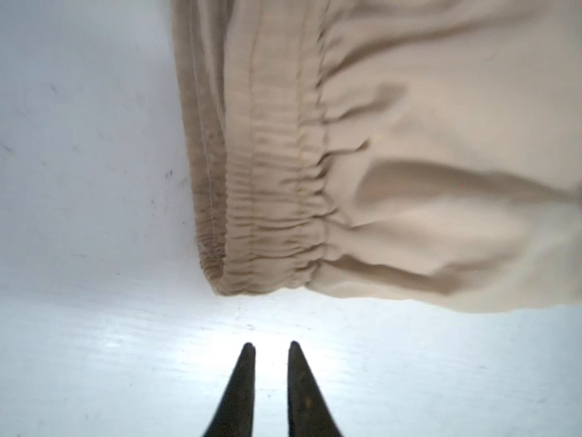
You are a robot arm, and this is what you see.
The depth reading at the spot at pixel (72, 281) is 112mm.
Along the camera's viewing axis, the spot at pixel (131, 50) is 114mm out.
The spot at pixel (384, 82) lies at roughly 120mm from the camera.
